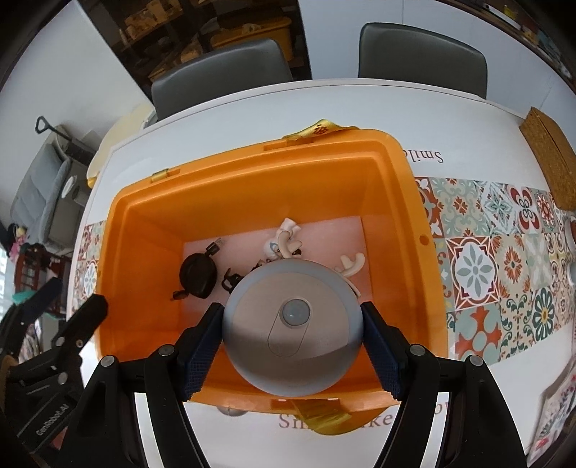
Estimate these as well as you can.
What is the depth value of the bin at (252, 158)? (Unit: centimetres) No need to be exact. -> Approximately 17 centimetres.
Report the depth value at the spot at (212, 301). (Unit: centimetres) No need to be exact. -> I'd say 27 centimetres.
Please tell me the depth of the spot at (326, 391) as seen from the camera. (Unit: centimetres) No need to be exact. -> 11 centimetres or so.
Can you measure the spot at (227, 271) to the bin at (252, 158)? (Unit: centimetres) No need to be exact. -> Best guess: 16 centimetres.
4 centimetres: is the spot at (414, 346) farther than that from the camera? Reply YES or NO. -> YES
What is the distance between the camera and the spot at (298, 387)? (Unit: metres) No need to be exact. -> Roughly 0.09 metres from the viewpoint.
